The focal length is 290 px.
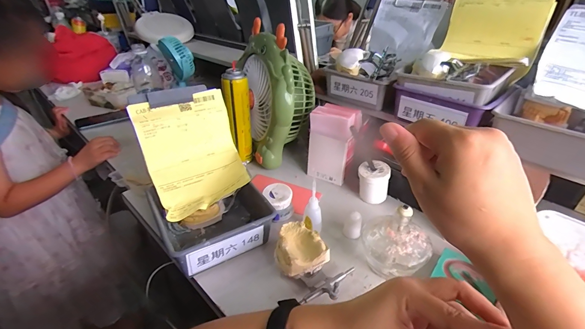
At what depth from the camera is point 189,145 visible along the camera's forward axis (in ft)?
1.660

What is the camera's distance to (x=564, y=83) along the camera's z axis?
451mm

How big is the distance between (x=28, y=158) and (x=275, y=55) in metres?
0.596

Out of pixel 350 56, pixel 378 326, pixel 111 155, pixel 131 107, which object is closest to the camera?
pixel 378 326

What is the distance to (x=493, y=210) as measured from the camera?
0.584ft

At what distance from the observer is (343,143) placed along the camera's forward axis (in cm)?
56.4

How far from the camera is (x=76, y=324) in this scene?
0.827 meters

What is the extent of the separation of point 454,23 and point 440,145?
1.726 feet

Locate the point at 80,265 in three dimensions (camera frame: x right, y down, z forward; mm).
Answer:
(-567, 271, 777)

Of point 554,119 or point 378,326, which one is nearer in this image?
point 378,326

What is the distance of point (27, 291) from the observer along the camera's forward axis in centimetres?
72.2

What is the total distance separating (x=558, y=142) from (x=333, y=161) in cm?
34.5

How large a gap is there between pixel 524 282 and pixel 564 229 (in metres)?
0.353

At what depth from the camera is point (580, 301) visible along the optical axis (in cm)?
15.7

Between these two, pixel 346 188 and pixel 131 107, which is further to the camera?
pixel 346 188

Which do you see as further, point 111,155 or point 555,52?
point 111,155

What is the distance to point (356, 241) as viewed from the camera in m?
0.470

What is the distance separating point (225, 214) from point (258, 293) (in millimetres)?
162

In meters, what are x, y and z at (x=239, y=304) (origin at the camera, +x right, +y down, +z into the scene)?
(-0.071, 0.187, 0.387)

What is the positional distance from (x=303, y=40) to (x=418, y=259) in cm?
58.9

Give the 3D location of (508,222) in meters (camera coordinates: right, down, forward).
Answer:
(0.132, 0.036, 0.176)

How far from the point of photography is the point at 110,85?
1.004 m

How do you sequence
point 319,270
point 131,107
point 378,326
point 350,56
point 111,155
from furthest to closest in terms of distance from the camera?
point 111,155
point 350,56
point 131,107
point 319,270
point 378,326
